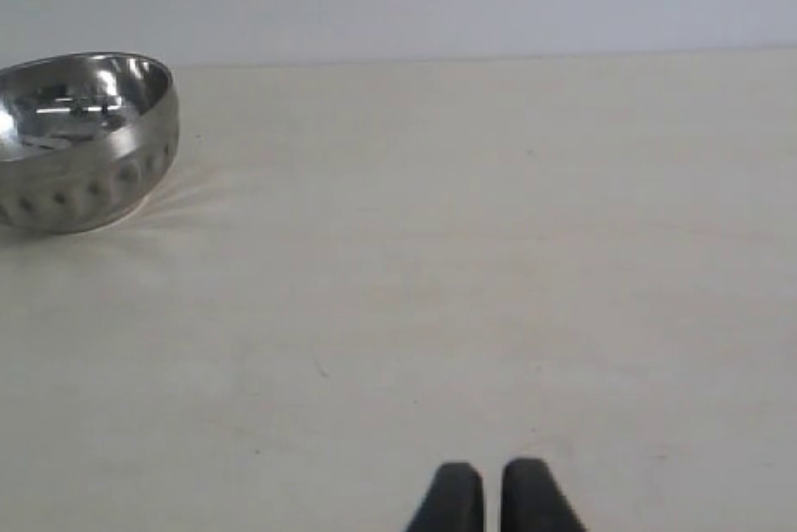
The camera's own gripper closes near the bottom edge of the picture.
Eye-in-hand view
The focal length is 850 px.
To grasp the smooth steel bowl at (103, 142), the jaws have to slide left.
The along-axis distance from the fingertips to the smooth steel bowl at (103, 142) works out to 33.4 cm.
